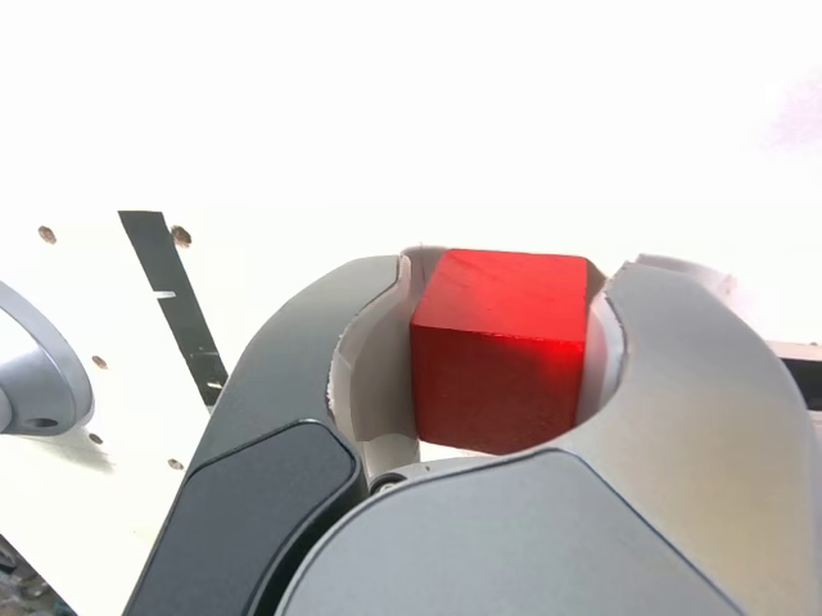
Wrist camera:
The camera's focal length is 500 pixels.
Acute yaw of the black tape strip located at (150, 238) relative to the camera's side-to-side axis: 82 degrees
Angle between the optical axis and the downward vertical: 38 degrees
